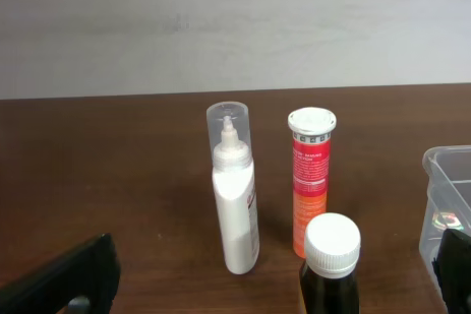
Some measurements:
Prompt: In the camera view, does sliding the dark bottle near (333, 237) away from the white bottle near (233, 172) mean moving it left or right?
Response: right

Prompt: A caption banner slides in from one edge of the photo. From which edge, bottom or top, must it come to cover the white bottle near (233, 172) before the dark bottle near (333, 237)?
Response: top

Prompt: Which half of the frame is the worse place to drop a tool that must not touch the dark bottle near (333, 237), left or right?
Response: right

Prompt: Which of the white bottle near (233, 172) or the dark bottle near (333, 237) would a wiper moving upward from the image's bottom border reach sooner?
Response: the dark bottle

